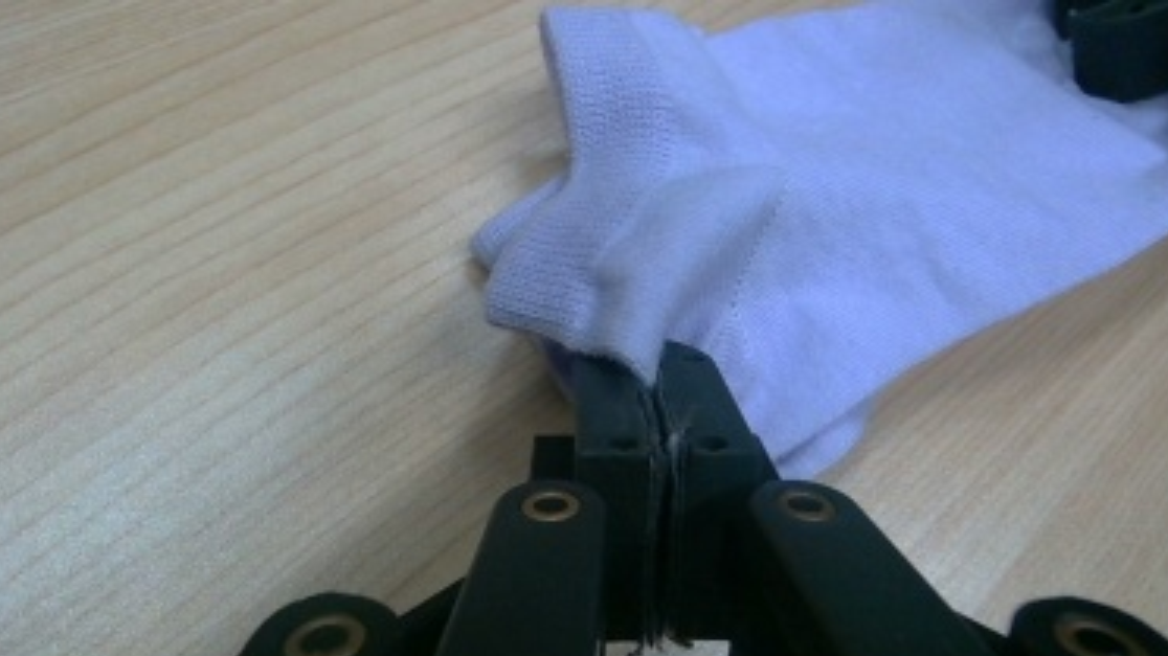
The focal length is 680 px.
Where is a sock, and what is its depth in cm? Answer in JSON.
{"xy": [855, 177], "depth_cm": 11.5}
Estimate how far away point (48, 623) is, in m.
0.094
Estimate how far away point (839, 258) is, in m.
0.107
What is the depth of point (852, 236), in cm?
10.8
